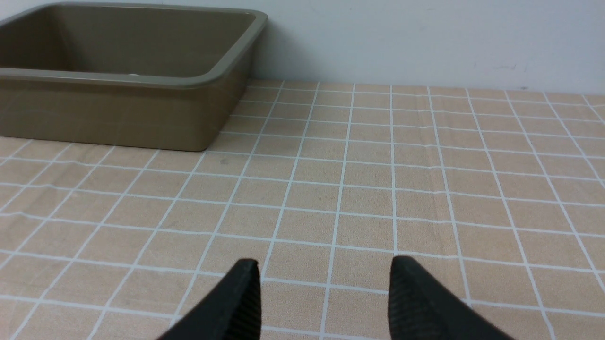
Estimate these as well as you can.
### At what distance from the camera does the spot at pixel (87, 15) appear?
approx. 55.4 cm

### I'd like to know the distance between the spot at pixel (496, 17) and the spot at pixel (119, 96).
approx. 42.7 cm

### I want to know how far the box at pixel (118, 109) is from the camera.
approx. 40.2 cm

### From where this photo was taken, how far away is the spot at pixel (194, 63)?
approx. 56.5 cm

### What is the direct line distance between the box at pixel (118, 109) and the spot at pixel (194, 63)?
approx. 18.6 cm

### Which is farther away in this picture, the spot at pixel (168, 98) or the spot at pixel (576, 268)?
the spot at pixel (168, 98)

